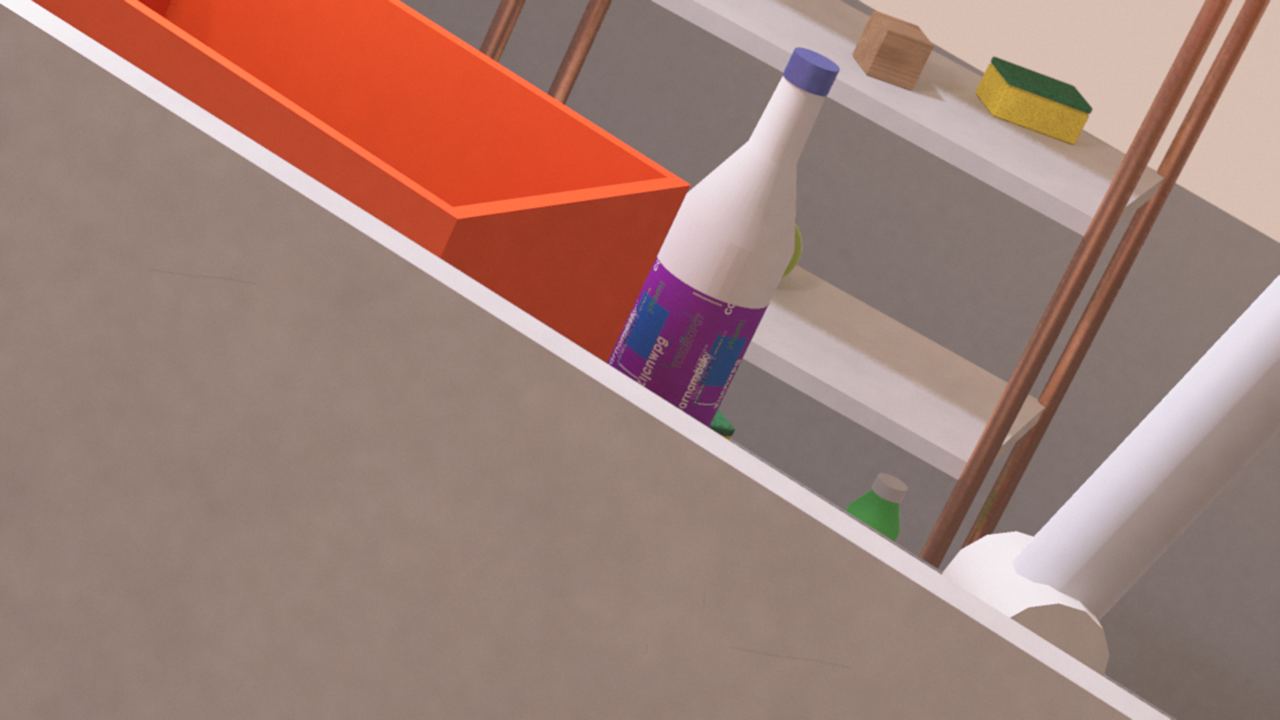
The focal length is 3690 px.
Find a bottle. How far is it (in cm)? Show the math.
Pixel: (724, 255)
Endpoints: (683, 201), (792, 254)
Size in pixels = sqrt((792 - 683)**2 + (254 - 201)**2) = 121 px
True size ~ 7.3 cm
Depth = focal length * true size / size in pixels = 3690 * 7.3 / 121 = 222.6 cm
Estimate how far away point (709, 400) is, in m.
2.254
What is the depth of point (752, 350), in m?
3.186
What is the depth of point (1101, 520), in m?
2.008
